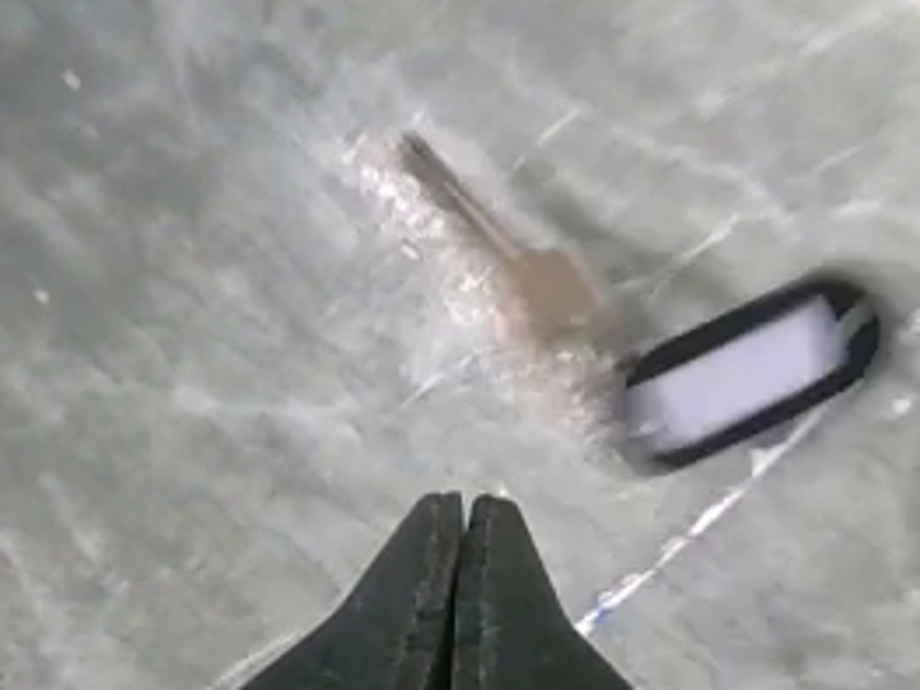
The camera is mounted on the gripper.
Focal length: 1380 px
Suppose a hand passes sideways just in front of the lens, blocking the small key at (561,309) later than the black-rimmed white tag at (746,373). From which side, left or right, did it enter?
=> Right
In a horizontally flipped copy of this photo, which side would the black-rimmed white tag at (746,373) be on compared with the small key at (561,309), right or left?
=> Left
